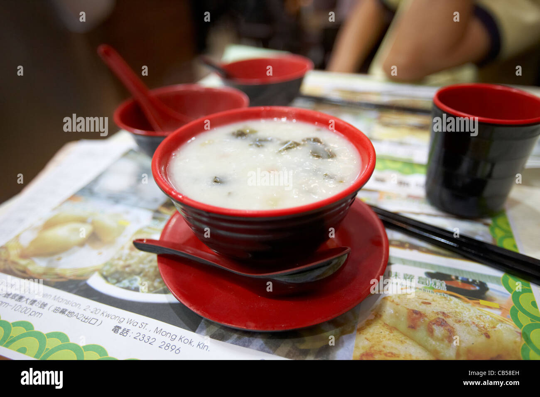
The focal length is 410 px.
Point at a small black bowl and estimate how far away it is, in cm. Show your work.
Location: (269, 79)
Edge pixels: (223, 81), (312, 68)
Size in pixels = √((312 − 223)² + (81 − 68)²) = 90 px
Physical size ≈ 10.3 cm
Distance from the camera = focal length × physical size ÷ size in pixels = 410 × 10.3 ÷ 90 = 46.9 cm
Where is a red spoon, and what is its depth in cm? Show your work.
Location: (142, 93)
Edge pixels: (99, 46), (175, 128)
Size in pixels = √((175 − 99)² + (128 − 46)²) = 112 px
Physical size ≈ 10.4 cm
Distance from the camera = focal length × physical size ÷ size in pixels = 410 × 10.4 ÷ 112 = 38.1 cm
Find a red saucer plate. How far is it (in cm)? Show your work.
Location: (279, 309)
Edge pixels: (172, 293), (386, 264)
Size in pixels = √((386 − 172)² + (293 − 264)²) = 216 px
Physical size ≈ 12.6 cm
Distance from the camera = focal length × physical size ÷ size in pixels = 410 × 12.6 ÷ 216 = 23.9 cm
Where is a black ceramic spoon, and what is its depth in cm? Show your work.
Location: (285, 274)
Edge pixels: (133, 243), (339, 268)
Size in pixels = √((339 − 133)² + (268 − 243)²) = 208 px
Physical size ≈ 12.1 cm
Distance from the camera = focal length × physical size ÷ size in pixels = 410 × 12.1 ÷ 208 = 23.9 cm
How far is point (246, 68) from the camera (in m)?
0.490
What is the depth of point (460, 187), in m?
0.302
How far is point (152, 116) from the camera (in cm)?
37.4
